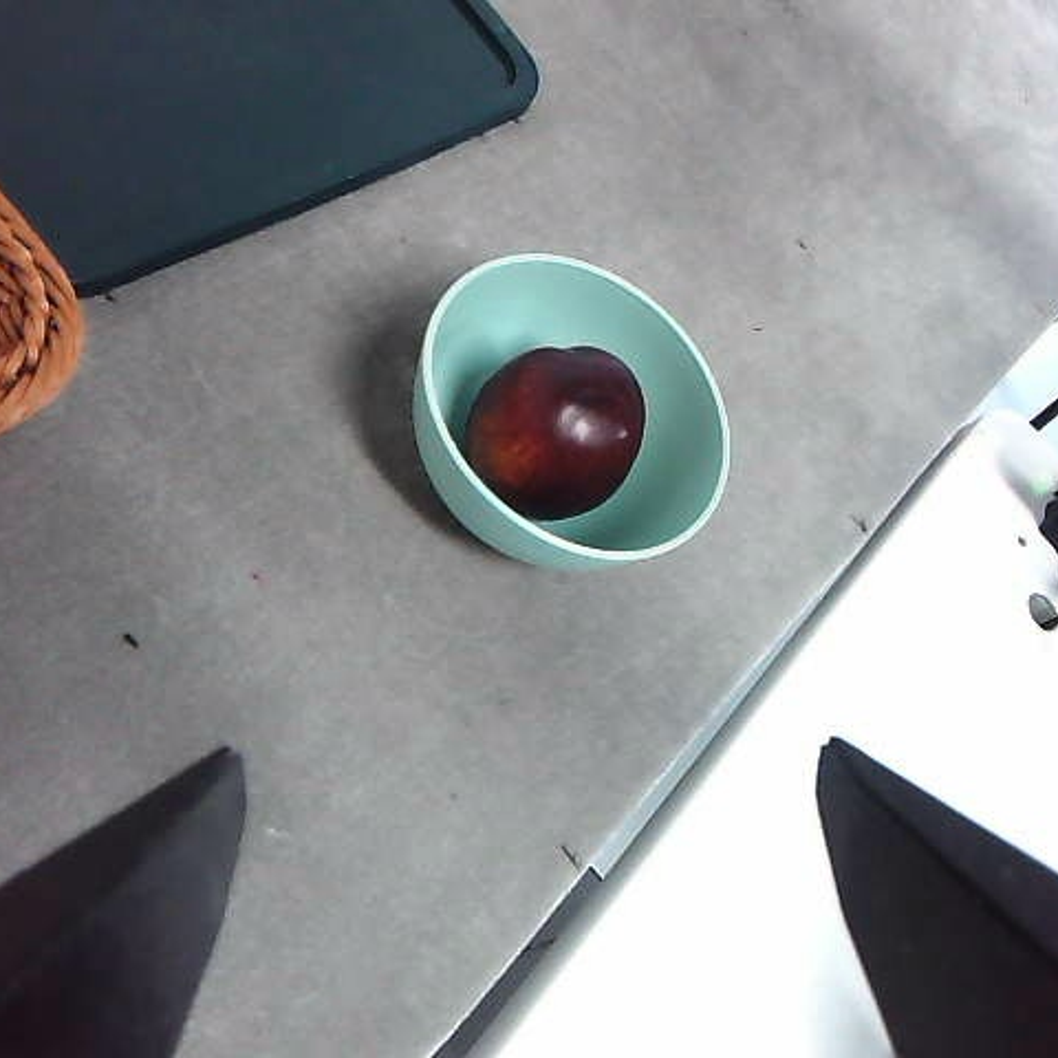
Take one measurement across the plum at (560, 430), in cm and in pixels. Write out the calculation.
True span: about 5.8 cm
Opposite edges: (500, 370), (615, 485)
Span in the image = sqrt((615 - 500)^2 + (485 - 370)^2) = 163 px
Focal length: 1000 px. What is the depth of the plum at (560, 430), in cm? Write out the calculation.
Distance = focal length * true span / span in the image = 1000 * 5.8 / 163 = 35.6 cm
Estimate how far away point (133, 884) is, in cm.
9.4
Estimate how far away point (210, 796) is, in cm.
11.0
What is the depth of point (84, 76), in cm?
37.0
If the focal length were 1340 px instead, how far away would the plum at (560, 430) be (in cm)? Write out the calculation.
Distance = focal length * true span / span in the image = 1340 * 5.8 / 163 = 47.7 cm
